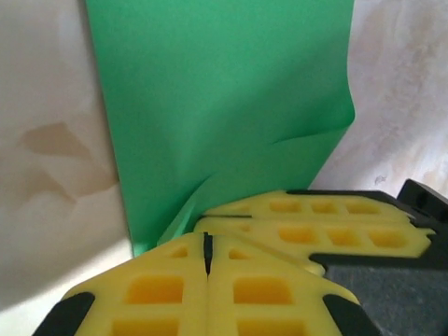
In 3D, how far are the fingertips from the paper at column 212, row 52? The gap is 2.0 in.
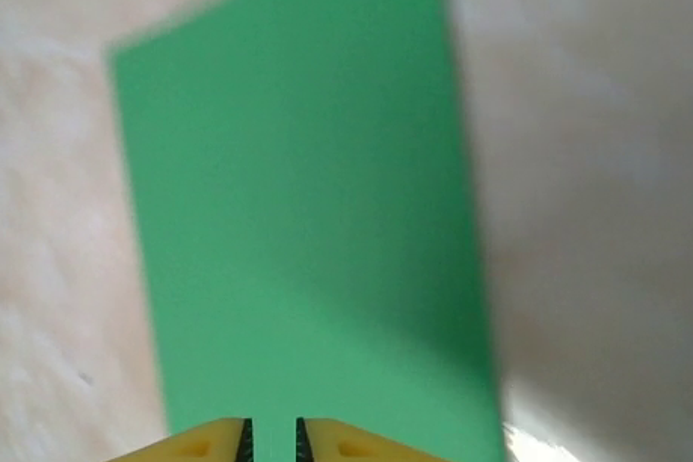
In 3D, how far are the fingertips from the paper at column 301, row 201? The gap is 2.1 in.
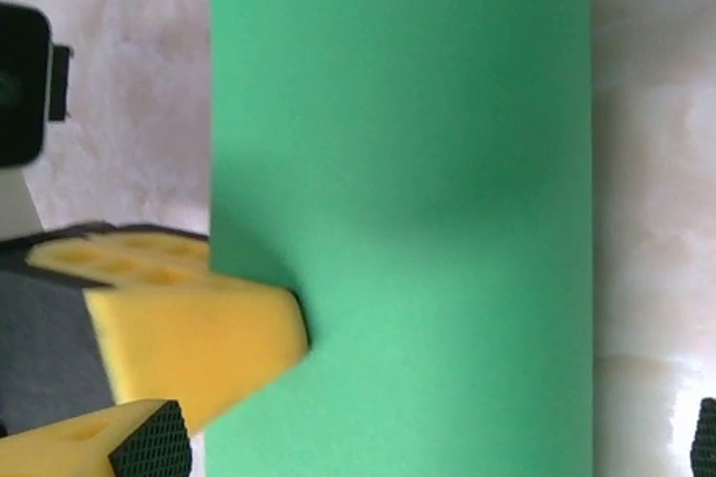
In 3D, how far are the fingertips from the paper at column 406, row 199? The gap is 1.7 in.
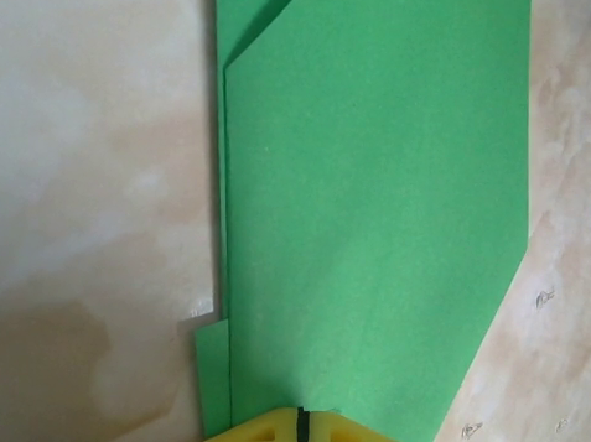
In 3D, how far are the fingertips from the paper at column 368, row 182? The gap is 2.0 in.
